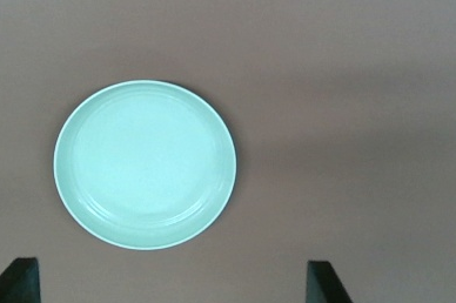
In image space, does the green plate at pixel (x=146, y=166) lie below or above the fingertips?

Above.

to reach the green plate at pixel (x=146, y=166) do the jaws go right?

No.

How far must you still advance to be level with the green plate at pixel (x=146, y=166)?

Around 13.9 in.

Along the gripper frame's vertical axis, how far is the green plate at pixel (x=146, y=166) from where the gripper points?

2.0 in down.

